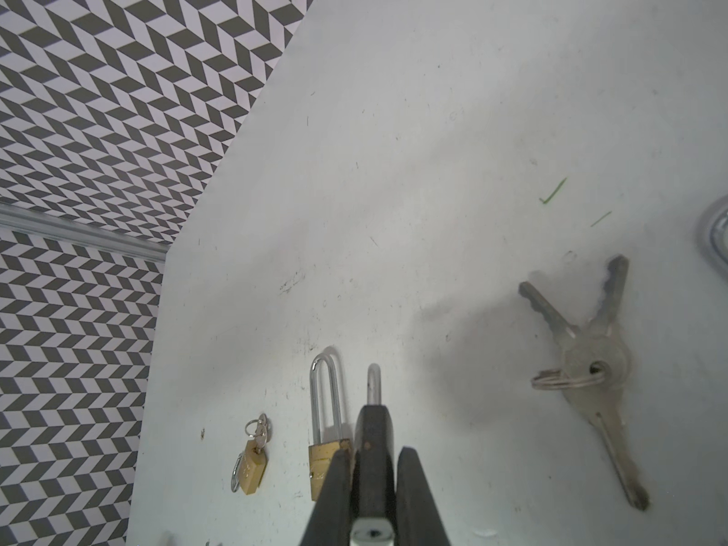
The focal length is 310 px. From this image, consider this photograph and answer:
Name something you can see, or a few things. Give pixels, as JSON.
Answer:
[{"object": "dark padlock", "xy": [371, 435]}]

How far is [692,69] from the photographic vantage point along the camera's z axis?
9.2cm

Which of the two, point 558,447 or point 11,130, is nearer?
point 558,447

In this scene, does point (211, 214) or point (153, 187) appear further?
point (153, 187)

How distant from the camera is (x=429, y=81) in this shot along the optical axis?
174 millimetres

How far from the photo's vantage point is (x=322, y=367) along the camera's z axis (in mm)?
199

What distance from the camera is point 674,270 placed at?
0.085 meters

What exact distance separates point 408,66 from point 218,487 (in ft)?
1.211

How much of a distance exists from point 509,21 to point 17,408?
80.2cm

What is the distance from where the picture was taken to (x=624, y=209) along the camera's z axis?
0.097 metres

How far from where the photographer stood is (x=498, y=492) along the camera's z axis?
106mm

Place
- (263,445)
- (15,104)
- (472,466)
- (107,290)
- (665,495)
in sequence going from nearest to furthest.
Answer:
(665,495) < (472,466) < (263,445) < (15,104) < (107,290)

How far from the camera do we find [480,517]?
10.8 cm

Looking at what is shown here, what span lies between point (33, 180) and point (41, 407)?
360 mm

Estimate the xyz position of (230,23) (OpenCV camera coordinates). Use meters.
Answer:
(-0.156, -0.273, 0.374)

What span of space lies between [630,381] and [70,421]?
780 millimetres

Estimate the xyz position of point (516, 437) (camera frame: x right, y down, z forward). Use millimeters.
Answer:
(55, 56, 105)

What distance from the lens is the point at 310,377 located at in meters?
0.199
